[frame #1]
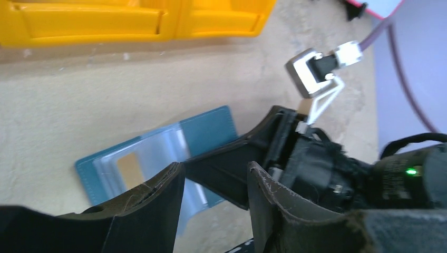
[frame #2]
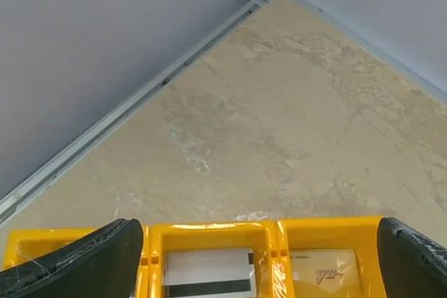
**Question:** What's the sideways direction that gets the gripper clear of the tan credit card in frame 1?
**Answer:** right

